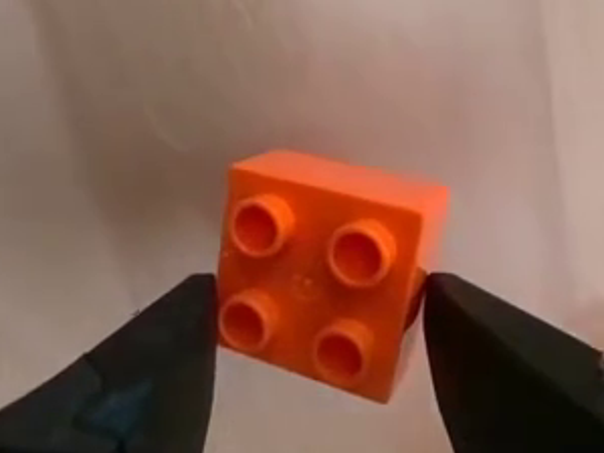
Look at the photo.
nearest to cam (the point at (487, 172)|the square orange block at (326, 269)) - The square orange block at (326, 269).
the point at (120, 205) rearward offset from the point at (400, 193) - 27 millimetres.
the square orange block at (326, 269)–the point at (271, 148) distance - 41 millimetres.
the point at (225, 431) range from camera - 155 millimetres.
depth at the point at (39, 272) - 135 millimetres.
the point at (37, 332) z-depth - 140 millimetres.
